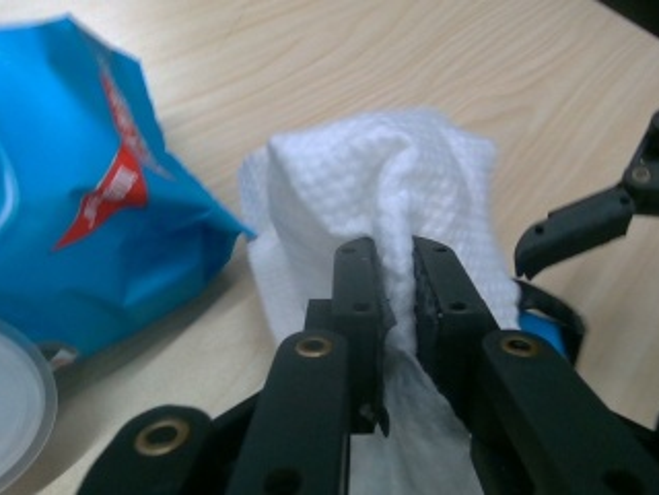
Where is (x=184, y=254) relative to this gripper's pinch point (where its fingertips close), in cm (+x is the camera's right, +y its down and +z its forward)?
(-6.8, -0.5, 5.5)

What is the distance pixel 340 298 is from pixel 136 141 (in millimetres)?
123

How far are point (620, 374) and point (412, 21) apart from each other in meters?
0.268

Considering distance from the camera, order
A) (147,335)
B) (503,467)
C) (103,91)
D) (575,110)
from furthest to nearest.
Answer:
(575,110), (147,335), (103,91), (503,467)

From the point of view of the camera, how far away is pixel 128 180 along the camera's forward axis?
0.136 m

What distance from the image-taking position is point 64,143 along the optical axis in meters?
0.132

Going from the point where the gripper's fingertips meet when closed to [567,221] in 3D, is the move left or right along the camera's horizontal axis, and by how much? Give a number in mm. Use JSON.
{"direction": "right", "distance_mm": 62}

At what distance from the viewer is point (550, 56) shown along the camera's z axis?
331 mm

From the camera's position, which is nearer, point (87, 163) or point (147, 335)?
point (87, 163)

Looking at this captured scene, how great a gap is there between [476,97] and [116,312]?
249mm

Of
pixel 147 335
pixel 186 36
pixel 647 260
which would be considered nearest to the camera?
pixel 147 335

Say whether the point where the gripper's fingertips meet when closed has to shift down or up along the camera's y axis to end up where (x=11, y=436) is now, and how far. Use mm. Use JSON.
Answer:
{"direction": "down", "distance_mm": 48}

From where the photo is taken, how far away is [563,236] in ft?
0.462

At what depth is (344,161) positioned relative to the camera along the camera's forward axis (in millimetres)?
104

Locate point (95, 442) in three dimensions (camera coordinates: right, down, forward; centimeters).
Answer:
(-8.1, 6.8, 15.7)

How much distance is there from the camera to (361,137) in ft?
0.346

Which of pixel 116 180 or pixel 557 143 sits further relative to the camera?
pixel 557 143

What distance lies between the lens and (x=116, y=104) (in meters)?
0.162

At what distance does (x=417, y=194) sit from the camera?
10.1cm

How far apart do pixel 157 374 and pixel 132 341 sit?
17 mm

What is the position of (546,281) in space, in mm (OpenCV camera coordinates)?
(110, 17, 222)

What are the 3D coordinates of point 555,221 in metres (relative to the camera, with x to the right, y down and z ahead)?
(0.074, -0.008, 0.143)

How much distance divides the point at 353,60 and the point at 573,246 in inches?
7.84

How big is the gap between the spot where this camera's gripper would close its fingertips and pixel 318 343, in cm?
5.5

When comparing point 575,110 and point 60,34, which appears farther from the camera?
point 575,110

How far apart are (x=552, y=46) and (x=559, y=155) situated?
0.123 meters

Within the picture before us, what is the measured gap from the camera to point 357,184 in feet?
0.336
